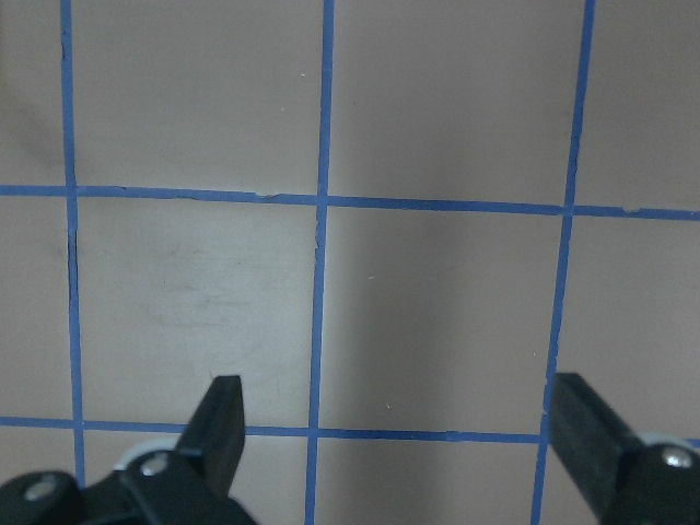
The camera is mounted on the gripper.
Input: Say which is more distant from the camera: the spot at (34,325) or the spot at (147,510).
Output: The spot at (34,325)
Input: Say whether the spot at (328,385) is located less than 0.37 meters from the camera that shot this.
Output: Nope
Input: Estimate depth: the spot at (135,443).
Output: 0.518 meters
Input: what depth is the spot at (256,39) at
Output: 0.466 meters
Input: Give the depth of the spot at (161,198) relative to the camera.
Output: 0.484 meters
